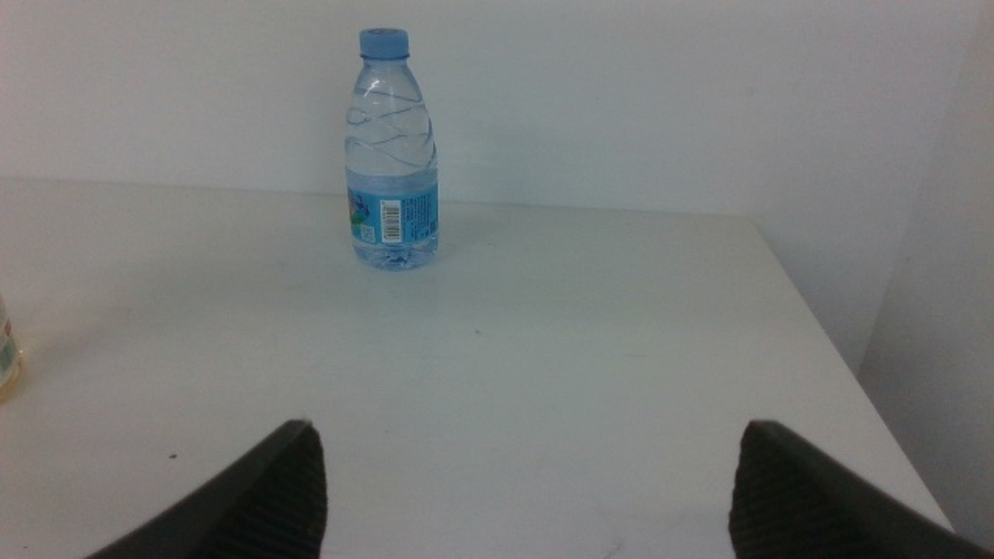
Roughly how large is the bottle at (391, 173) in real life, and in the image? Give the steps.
True size ≈ 16.8 cm
Endpoints: (384, 30), (396, 268)
Size in pixels = √((396 − 384)² + (268 − 30)²) = 238 px
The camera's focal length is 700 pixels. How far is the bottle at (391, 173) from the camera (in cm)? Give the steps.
Depth = focal length × true size / size in pixels = 700 × 16.8 / 238 = 49.4 cm
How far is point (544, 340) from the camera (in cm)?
45.1
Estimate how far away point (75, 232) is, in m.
0.560
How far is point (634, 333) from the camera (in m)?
0.463
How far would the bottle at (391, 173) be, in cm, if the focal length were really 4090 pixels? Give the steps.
Depth = focal length × true size / size in pixels = 4090 × 16.8 / 238 = 288.7 cm
